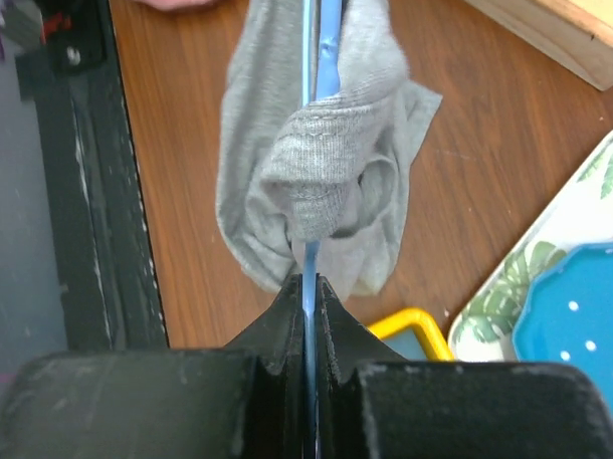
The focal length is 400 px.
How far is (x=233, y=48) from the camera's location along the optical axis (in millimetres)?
457

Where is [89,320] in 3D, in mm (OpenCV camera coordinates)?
(-236, 100, 430)

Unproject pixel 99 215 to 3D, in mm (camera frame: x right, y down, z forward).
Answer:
(-233, -16, 447)

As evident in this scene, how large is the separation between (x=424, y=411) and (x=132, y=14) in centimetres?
57.6

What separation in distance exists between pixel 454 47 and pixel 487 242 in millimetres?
209

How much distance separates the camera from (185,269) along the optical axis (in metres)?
0.427

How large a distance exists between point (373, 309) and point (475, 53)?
288 millimetres

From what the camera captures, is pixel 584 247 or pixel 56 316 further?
pixel 56 316

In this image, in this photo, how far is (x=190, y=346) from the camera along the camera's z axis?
1.358ft

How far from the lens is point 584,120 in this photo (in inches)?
15.14

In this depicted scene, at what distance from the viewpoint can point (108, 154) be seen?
0.458 meters

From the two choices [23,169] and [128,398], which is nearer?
[128,398]

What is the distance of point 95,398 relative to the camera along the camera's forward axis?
32mm

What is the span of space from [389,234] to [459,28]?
0.778ft

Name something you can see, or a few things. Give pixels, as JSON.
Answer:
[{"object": "blue wire", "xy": [312, 275]}]

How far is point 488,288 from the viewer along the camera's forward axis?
14.34 inches

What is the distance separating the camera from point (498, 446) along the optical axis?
0.094 ft

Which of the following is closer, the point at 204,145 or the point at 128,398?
the point at 128,398
